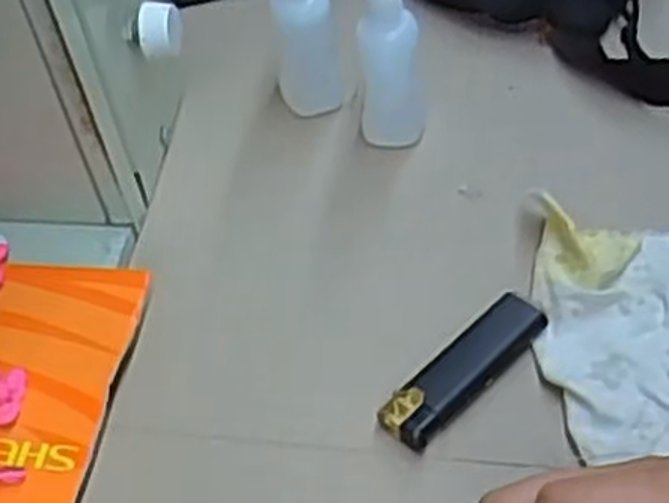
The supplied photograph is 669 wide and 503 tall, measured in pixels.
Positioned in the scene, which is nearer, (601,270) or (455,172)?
(601,270)

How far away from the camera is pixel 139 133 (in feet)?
1.700

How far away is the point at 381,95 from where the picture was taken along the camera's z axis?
51.3cm

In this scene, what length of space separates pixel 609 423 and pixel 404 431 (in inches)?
3.04

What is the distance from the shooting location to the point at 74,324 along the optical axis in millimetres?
449

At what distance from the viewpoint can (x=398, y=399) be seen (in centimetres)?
41.5

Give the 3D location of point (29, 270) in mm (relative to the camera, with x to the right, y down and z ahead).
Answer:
(-134, 8, 471)

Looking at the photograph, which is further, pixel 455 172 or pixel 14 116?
pixel 455 172

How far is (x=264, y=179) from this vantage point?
21.18 inches

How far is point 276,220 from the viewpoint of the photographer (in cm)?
52.6

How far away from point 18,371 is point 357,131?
21.4cm

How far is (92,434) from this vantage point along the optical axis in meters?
0.411

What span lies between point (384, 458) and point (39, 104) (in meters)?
0.200

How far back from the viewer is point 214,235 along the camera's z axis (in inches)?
20.14

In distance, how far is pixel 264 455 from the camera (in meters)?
0.418

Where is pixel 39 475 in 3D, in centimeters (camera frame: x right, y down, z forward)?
(-11.1, 8.4, 40.1)

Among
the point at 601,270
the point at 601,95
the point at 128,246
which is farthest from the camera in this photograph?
the point at 601,95

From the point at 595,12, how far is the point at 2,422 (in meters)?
0.371

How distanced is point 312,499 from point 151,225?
16.4 centimetres

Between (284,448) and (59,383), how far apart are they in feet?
0.307

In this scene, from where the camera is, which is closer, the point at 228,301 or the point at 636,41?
the point at 228,301

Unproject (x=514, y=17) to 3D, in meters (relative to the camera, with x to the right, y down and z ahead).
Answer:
(0.099, -0.128, 0.590)

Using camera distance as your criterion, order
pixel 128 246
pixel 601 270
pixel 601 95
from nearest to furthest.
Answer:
pixel 601 270 < pixel 128 246 < pixel 601 95
